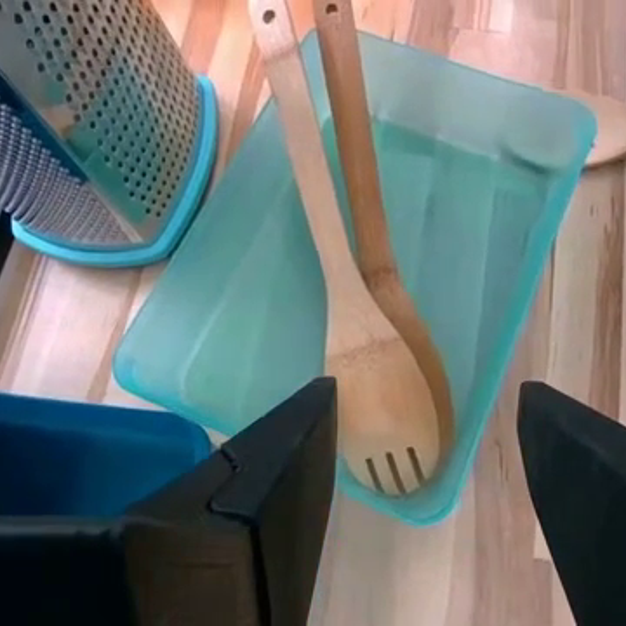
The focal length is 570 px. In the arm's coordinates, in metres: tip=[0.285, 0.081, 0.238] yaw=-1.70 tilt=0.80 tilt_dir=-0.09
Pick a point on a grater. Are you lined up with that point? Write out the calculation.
Grater: pixel (49, 86)
Where the gripper would land if lowered vertically: (419, 526)
Gap right in the image ~ -0.159 m
Gap up in the image ~ 0.171 m
Image right, in the arm's axes = (cos(yaw), sin(yaw)) = (cos(-1.70), sin(-1.70)) = (-0.129, -0.992)
Image up, in the arm's axes = (-sin(yaw), cos(yaw)) = (0.992, -0.129)
Move = gap right * image right + gap up * image up = -0.159 * (-0.129, -0.992) + 0.171 * (0.992, -0.129) = (0.190, 0.136) m
Target = tip + move = (0.285, 0.081) + (0.190, 0.136) = (0.475, 0.217) m
Length of the move = sqrt(0.190**2 + 0.136**2) = 0.234 m
Lined up (within 0.02 m)? 0.234 >= 0.02, so no
